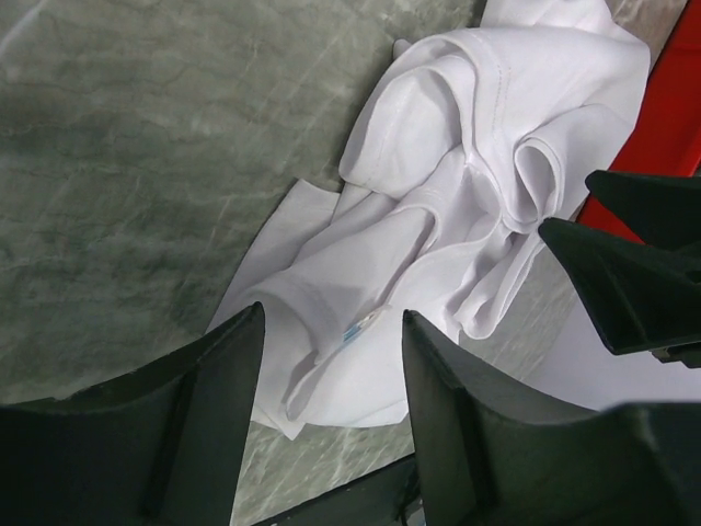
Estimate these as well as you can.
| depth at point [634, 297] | 21.1 cm |
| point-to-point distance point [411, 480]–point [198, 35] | 43.0 cm |
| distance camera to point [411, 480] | 42.9 cm |
